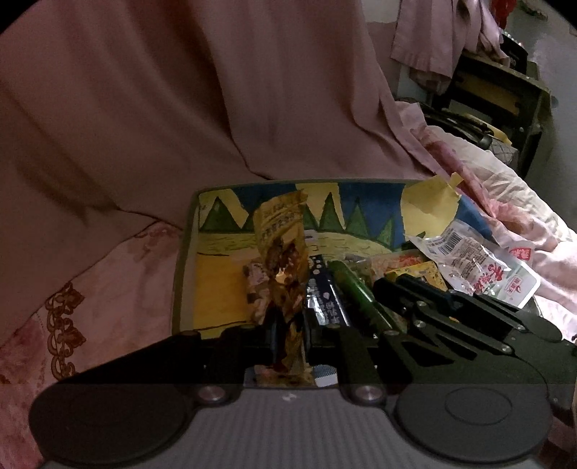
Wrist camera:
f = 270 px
> What is the depth value of the golden snack pouch located at <281, 231>? Give it in inches.
Approx. 5.8 inches
> What's the depth to the stick located at <355, 292>? Give it in inches.
Approx. 8.5 inches
> Please report the distance between the lens and the surface at <128, 90>. Give it in inches.
Approx. 9.3 inches
> Give the depth of the surface at <239, 275> relative to the camera. Give it in inches.
Approx. 10.1 inches
> distance the colourful picture-printed box located at <216, 274> and the surface at <391, 43>
Give it in inches.
Approx. 27.1 inches
